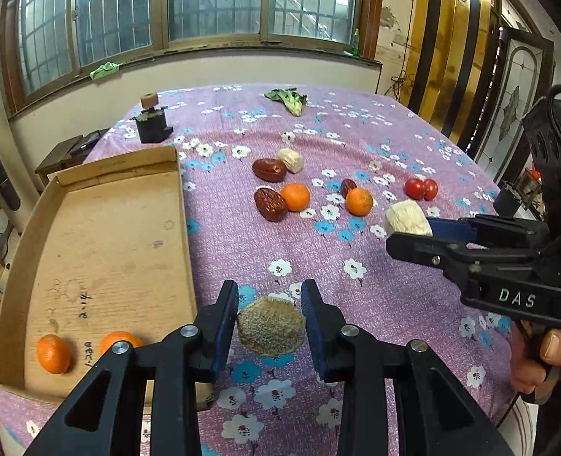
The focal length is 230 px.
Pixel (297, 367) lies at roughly 15 centimetres from the camera.
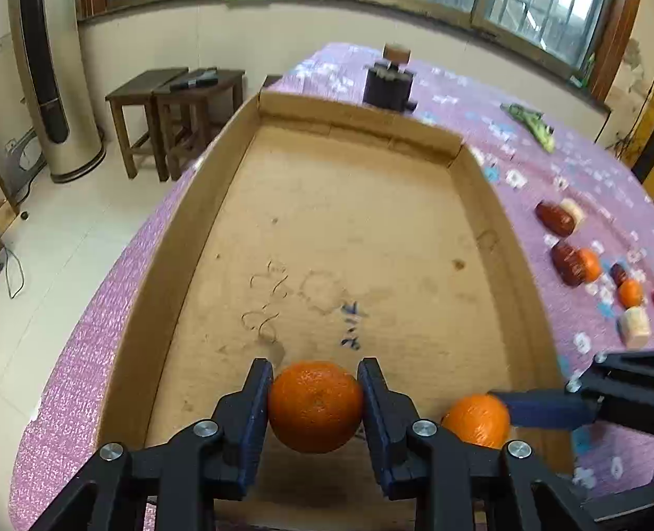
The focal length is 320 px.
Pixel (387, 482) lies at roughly 6 centimetres from the camera.
